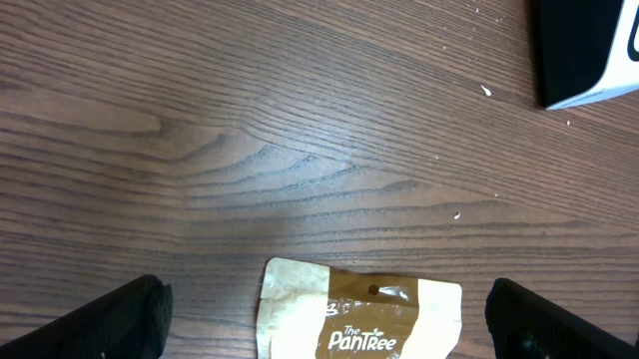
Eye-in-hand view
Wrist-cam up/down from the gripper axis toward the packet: down
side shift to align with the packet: right by 1cm
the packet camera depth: 22cm
